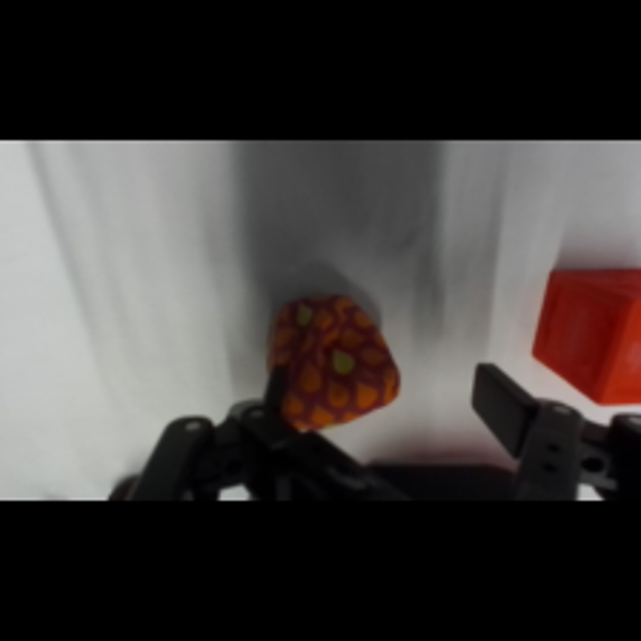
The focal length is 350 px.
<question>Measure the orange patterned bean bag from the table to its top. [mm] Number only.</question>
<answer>58</answer>
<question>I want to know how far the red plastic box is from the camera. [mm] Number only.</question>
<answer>174</answer>
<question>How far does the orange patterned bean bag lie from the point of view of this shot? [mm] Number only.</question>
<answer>158</answer>
